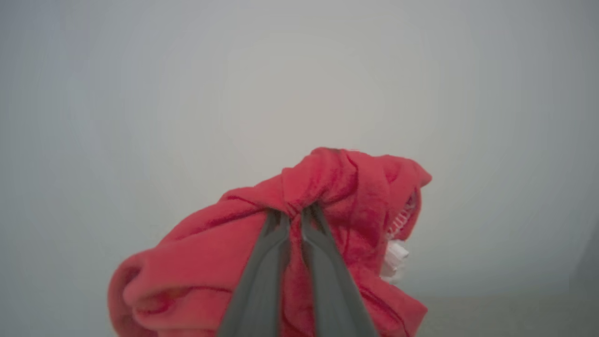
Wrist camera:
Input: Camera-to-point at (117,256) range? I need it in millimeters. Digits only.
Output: 690
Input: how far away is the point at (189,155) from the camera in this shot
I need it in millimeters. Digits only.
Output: 622
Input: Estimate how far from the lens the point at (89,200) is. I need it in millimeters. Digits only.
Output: 632
